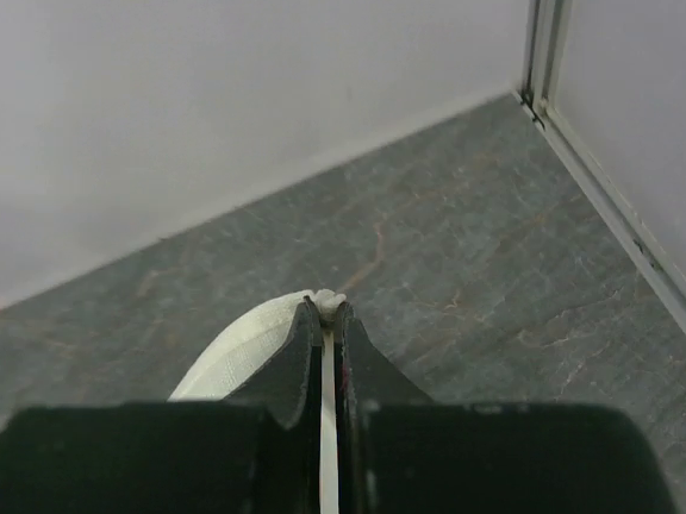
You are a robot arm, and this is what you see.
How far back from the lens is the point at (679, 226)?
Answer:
Approximately 41.4 cm
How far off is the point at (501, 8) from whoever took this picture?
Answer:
Approximately 47.3 cm
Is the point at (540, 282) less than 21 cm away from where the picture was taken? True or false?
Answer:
False
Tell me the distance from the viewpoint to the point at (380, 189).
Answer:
Approximately 54.1 cm
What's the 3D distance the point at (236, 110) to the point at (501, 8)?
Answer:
Approximately 29.2 cm
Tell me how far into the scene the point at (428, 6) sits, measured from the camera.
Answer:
Approximately 44.6 cm
